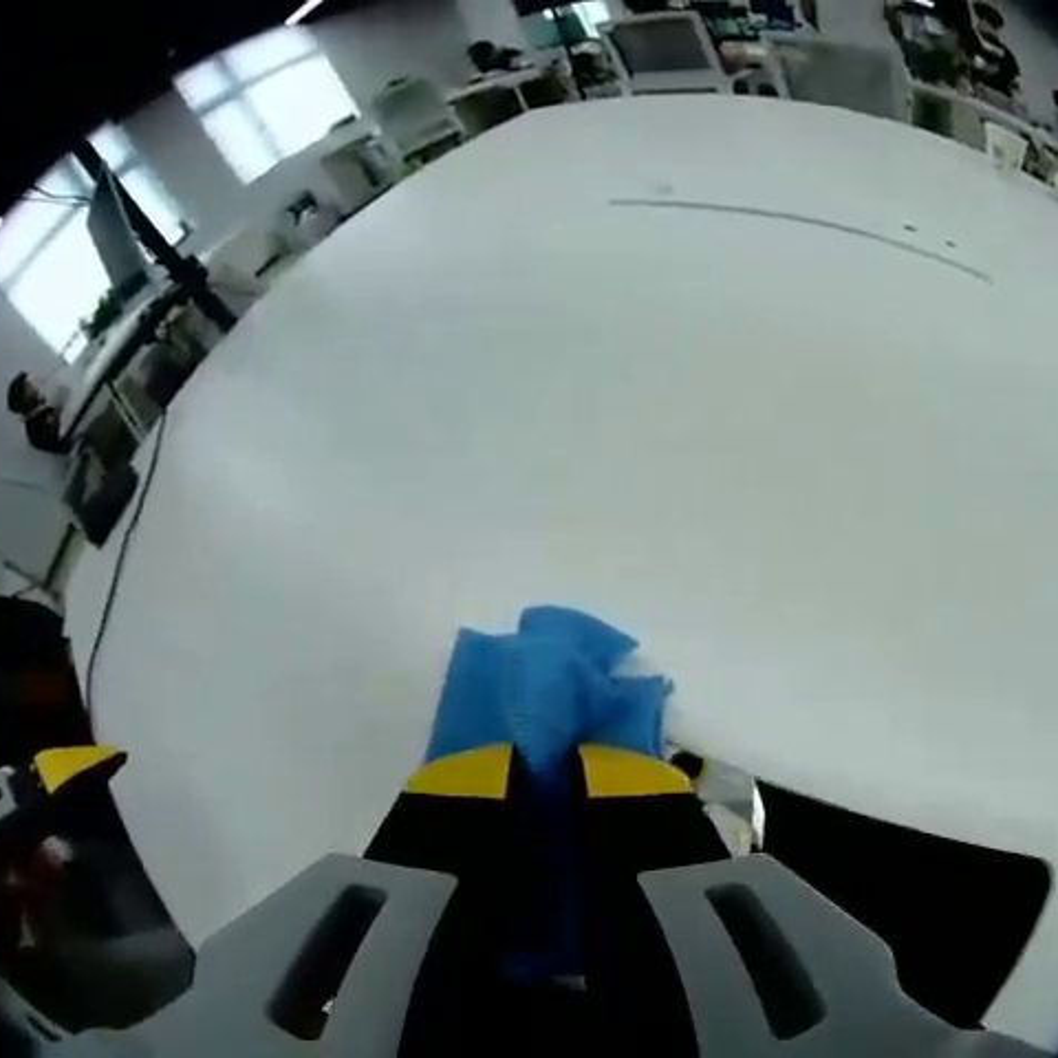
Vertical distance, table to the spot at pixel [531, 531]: 0.0 cm.
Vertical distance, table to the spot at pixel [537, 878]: 4.1 cm.
